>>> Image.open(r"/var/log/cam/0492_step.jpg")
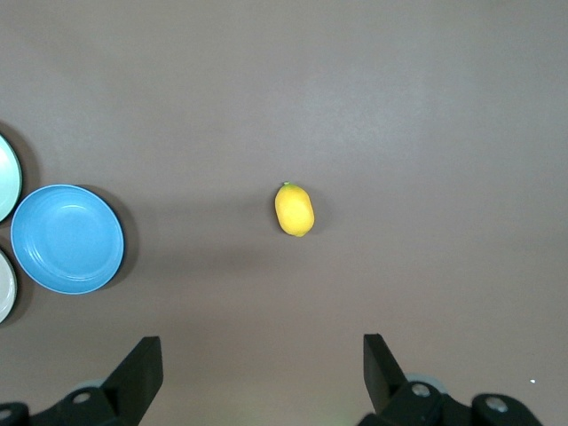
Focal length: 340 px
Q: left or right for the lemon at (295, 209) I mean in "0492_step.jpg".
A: right
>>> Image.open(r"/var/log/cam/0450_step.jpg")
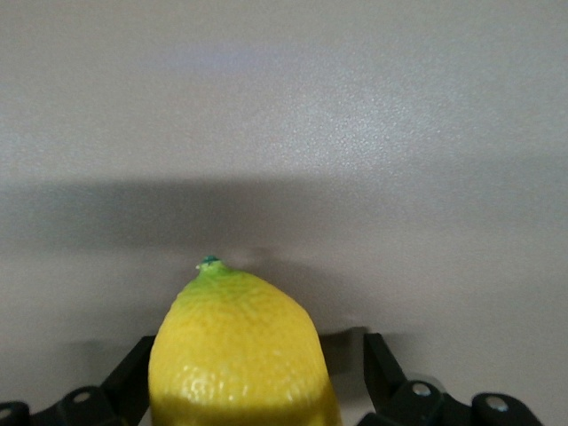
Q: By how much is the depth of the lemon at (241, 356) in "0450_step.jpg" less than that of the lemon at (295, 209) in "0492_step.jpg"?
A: 449 mm
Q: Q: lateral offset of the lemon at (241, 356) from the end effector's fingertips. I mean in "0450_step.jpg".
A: left: 2 mm
